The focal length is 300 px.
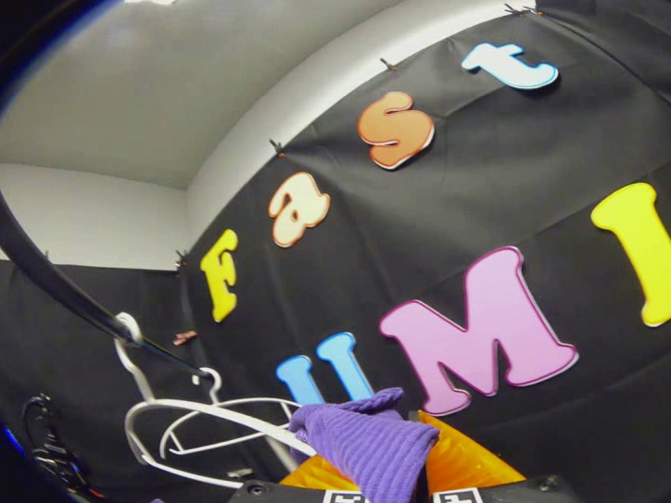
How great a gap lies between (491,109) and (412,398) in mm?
729

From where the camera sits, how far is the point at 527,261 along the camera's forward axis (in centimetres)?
42.6

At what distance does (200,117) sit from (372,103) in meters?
1.655

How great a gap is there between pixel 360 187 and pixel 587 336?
60.6 centimetres

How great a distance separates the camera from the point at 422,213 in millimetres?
585

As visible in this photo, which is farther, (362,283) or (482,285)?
(362,283)

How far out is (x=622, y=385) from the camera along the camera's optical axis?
10.35 inches

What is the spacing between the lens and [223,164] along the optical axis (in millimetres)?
1934

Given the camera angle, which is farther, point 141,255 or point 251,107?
point 251,107

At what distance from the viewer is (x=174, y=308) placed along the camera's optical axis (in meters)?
1.218

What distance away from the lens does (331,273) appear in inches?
27.96

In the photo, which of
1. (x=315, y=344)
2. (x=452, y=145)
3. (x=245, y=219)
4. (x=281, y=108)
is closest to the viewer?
(x=452, y=145)

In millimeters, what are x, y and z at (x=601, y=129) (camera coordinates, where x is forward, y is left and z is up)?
(364, -502, 302)

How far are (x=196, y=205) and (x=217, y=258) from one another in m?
1.258

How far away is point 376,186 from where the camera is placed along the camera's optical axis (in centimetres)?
68.0

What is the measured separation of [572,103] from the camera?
0.410 m

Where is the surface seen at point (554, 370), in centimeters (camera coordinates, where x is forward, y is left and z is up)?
(35.0, -35.0, -22.0)
